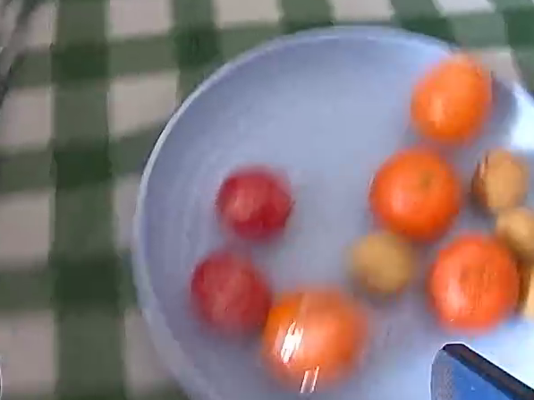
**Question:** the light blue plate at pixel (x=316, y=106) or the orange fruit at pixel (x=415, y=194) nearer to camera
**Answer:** orange fruit

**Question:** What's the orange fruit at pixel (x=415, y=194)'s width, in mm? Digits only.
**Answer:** 37

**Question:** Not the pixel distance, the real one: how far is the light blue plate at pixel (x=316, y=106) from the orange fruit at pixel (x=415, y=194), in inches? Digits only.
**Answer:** 2.6

